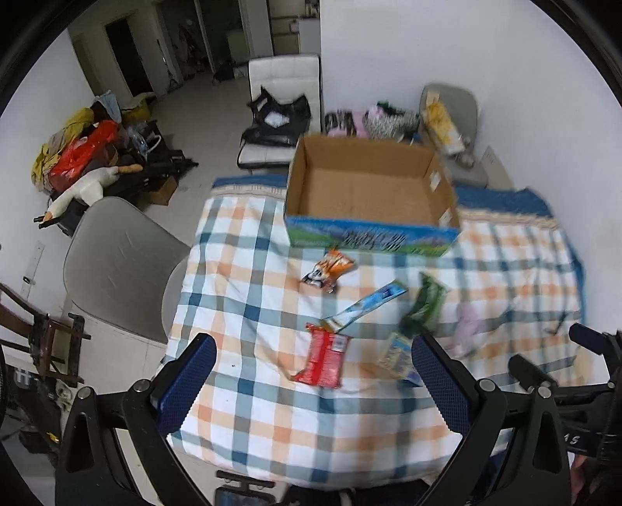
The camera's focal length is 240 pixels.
Query: Looking at this photo, what's the depth of the point at (302, 213)?
Result: 0.523 meters
Query: Now determine: the point at (195, 228) or the pale blue-and-yellow pack, which is farther from the camera?
Result: the point at (195, 228)
Query: Find which of the point at (415, 382) and the long light-blue packet lies farther from the camera.
Result: the long light-blue packet
Query: Find the distance between the green packet and the camera.
Result: 0.388 meters
Query: Estimate how far the lilac soft cloth seen at (467, 327) lies from the point at (458, 156) in the physical scene.
Result: 1.069 meters
